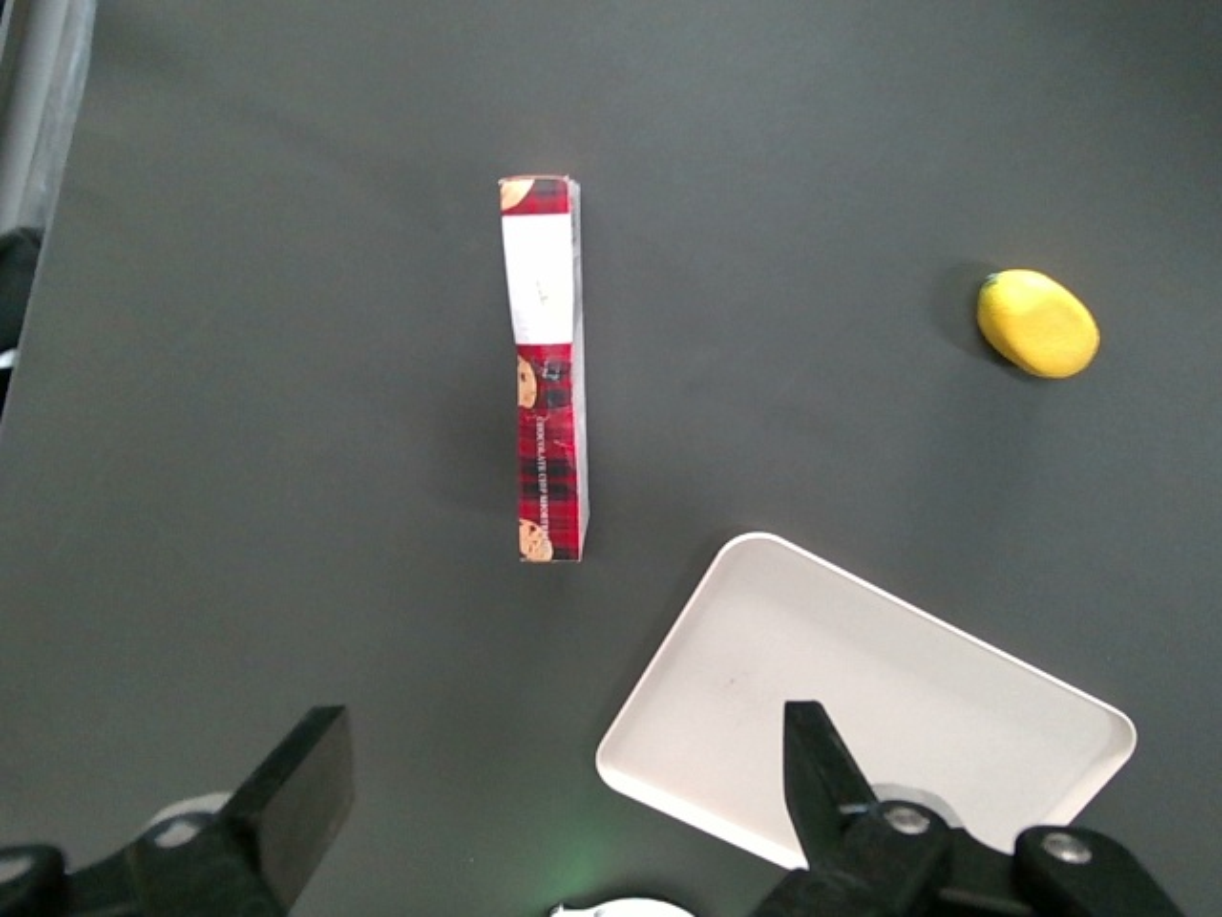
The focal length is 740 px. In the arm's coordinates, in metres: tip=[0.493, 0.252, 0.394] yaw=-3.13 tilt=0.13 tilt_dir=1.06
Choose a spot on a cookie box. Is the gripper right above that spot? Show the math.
Cookie box: at (547, 363)
Spot straight below the gripper: (629, 394)
Error right in the picture ≈ -0.046 m
Error up in the picture ≈ 0.034 m
Picture right, in the arm's axes = (cos(yaw), sin(yaw)) = (cos(-3.13), sin(-3.13)) = (-1.000, -0.012)
Picture up, in the arm's axes = (-sin(yaw), cos(yaw)) = (0.012, -1.000)
Move = error right × picture right + error up × picture up = -0.046 × (-1.000, -0.012) + 0.034 × (0.012, -1.000) = (0.046, -0.033) m
Target = tip + move = (0.493, 0.252) + (0.046, -0.033) = (0.539, 0.219) m
Distance to move = √(0.046² + (-0.033)²) = 0.057 m
Lined up (within 0.02 m)? 0.057 ≥ 0.02, so no
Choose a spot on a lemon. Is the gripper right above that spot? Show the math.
Lemon: at (1035, 319)
Spot straight below the gripper: (629, 394)
Error right in the picture ≈ 0.258 m
Error up in the picture ≈ 0.054 m
Picture right, in the arm's axes = (cos(yaw), sin(yaw)) = (cos(-3.13), sin(-3.13)) = (-1.000, -0.012)
Picture up, in the arm's axes = (-sin(yaw), cos(yaw)) = (0.012, -1.000)
Move = error right × picture right + error up × picture up = 0.258 × (-1.000, -0.012) + 0.054 × (0.012, -1.000) = (-0.257, -0.057) m
Target = tip + move = (0.493, 0.252) + (-0.257, -0.057) = (0.236, 0.195) m
Distance to move = √((-0.257)² + (-0.057)²) = 0.263 m
Lined up (within 0.02 m)? 0.263 ≥ 0.02, so no
